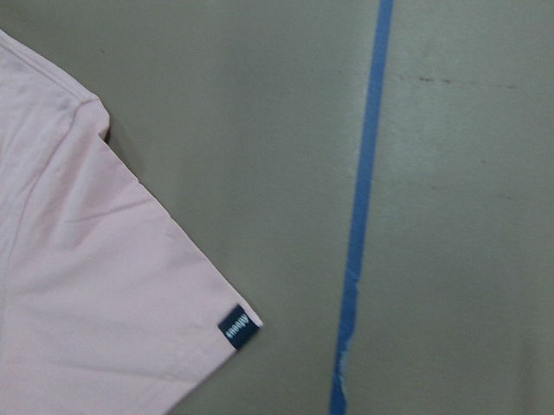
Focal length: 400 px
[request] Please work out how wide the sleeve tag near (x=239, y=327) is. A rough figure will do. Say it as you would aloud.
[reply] twenty millimetres
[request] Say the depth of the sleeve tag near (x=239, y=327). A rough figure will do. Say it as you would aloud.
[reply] two hundred fifty-five millimetres
